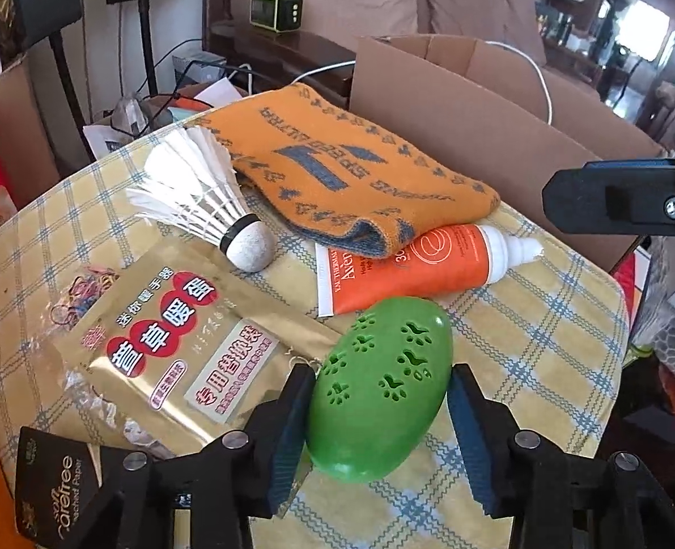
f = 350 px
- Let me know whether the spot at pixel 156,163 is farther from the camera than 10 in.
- no
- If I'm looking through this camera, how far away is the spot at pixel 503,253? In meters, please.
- around 0.168 m
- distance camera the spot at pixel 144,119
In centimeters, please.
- around 52.0 cm
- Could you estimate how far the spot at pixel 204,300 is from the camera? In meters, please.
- around 0.156 m
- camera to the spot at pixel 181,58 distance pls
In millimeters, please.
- around 761 mm
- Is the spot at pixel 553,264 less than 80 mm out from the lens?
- no
